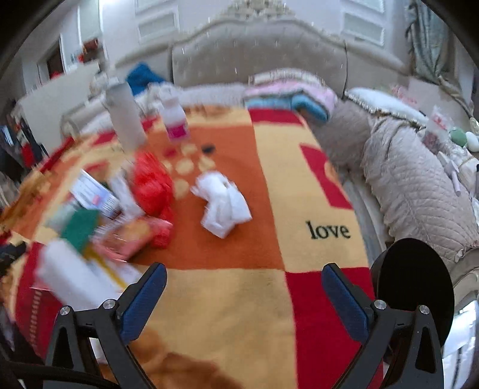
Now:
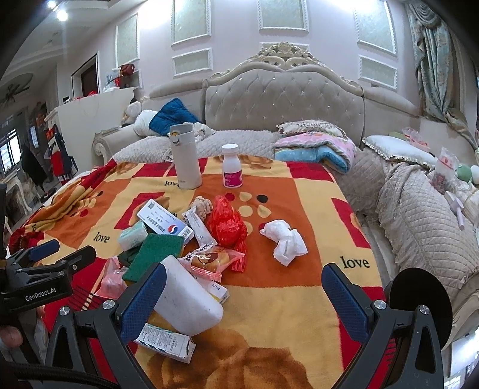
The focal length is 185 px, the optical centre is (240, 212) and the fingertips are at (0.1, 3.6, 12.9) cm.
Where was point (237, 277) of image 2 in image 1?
[159, 255]
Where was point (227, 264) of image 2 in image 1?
[145, 238]
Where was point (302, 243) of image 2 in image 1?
[243, 204]
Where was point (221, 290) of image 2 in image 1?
[131, 275]
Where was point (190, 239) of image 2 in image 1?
[115, 210]
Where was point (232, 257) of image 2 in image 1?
[153, 228]
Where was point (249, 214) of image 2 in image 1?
[188, 171]
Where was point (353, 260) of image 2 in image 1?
[326, 226]
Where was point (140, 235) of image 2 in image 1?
[66, 213]
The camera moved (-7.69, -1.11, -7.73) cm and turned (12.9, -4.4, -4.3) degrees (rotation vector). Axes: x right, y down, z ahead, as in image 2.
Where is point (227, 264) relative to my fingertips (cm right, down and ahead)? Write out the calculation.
Same point in image 1: (145, 238)
Lens distortion: too large to triangulate
Depth by eye ≈ 25.1 cm
Right of the camera ≈ -1.9 cm
Down from the camera ≈ 7.2 cm
Offset = (right, down, depth) - fingertips = (-1.9, 7.2, 25.1) - (0.1, 3.6, 12.9) = (-2.0, 3.6, 12.2) cm
Would the fingertips close on that exact spot? no
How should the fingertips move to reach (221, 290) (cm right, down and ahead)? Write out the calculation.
Same point in image 1: (131, 275)
Lens distortion: too large to triangulate
Depth by eye ≈ 22.2 cm
Right of the camera ≈ -2.5 cm
Down from the camera ≈ 10.0 cm
Offset = (right, down, depth) - fingertips = (-2.5, 10.0, 22.2) - (0.1, 3.6, 12.9) = (-2.6, 6.4, 9.3) cm
Would the fingertips close on that exact spot? no
